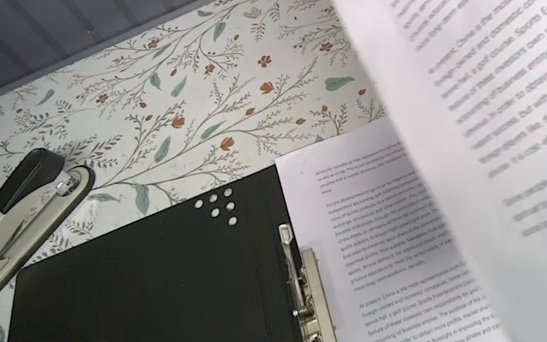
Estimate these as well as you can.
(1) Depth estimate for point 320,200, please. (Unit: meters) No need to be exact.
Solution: 0.39 m.
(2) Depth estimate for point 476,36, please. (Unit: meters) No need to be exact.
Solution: 0.16 m.
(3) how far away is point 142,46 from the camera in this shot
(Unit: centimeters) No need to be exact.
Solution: 59 cm.
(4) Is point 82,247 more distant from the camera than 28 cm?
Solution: Yes.
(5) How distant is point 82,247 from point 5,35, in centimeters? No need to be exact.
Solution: 35 cm.
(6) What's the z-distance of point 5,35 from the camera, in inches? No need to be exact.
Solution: 25 in.
